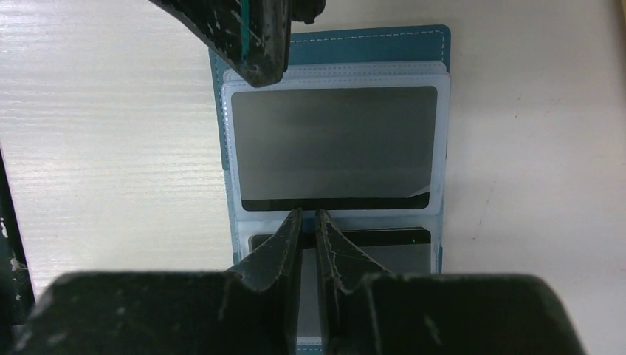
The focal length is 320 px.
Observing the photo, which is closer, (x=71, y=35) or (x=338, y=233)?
(x=338, y=233)

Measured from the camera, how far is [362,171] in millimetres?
143

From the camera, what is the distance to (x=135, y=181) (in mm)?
158

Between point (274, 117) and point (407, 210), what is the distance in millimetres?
74

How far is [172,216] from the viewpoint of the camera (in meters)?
0.161

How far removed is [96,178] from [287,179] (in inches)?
3.84

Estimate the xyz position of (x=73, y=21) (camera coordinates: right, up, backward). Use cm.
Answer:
(-10.8, 7.1, -14.4)

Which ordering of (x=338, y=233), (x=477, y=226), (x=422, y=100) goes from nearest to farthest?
(x=338, y=233), (x=422, y=100), (x=477, y=226)

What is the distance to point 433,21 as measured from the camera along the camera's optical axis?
13.9cm

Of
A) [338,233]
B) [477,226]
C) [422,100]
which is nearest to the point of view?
[338,233]

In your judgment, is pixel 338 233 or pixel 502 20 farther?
pixel 502 20

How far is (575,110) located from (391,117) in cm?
8.7

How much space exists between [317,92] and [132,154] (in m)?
0.096

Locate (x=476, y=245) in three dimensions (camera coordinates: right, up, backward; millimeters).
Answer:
(83, -34, -159)

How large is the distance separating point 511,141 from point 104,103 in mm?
194

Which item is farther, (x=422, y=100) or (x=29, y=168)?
(x=29, y=168)

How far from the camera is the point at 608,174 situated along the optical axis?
0.492 ft

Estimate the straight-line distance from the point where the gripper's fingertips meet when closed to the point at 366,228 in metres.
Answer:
0.028

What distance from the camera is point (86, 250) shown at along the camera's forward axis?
0.166m

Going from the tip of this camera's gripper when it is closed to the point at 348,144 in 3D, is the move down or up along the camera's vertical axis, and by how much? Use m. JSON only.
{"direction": "up", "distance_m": 0.032}

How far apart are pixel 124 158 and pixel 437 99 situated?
149mm

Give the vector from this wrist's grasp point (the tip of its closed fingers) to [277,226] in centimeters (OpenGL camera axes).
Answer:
(-1.4, -0.6, -0.2)

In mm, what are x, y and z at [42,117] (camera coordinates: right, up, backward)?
(-130, 30, -153)

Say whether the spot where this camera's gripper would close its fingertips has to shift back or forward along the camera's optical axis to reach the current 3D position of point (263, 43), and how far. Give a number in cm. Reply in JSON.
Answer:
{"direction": "back", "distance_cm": 6.7}

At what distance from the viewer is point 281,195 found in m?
0.148

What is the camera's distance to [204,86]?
0.148 meters

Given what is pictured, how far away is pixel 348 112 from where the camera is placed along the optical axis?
0.138 meters
